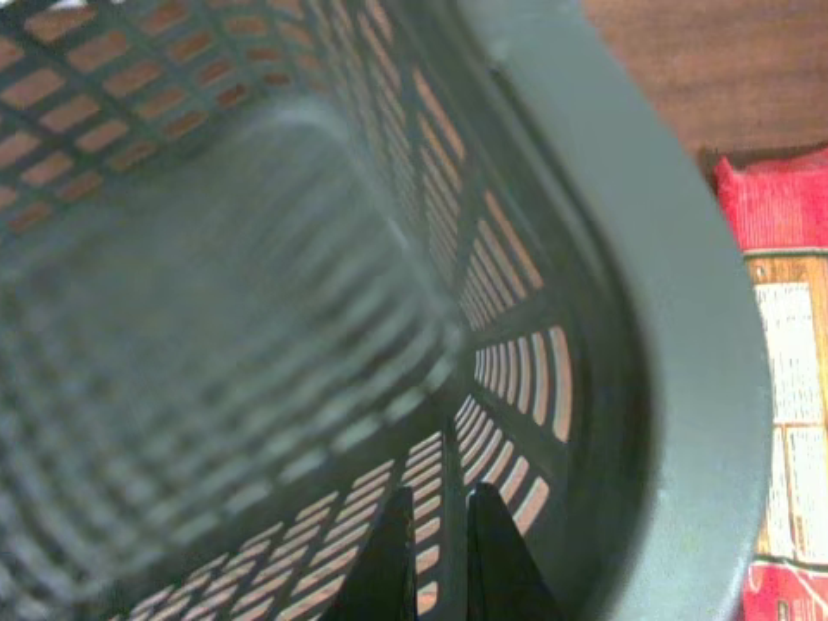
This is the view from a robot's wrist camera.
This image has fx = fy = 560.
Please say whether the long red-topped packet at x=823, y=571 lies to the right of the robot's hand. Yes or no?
yes
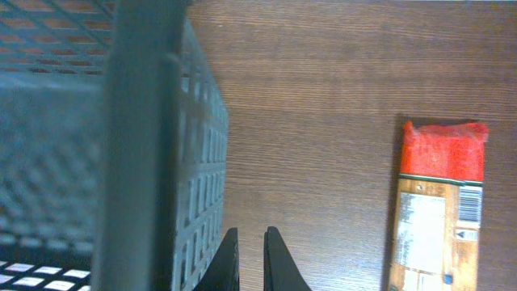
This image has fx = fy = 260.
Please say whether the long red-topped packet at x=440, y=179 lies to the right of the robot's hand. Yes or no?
yes
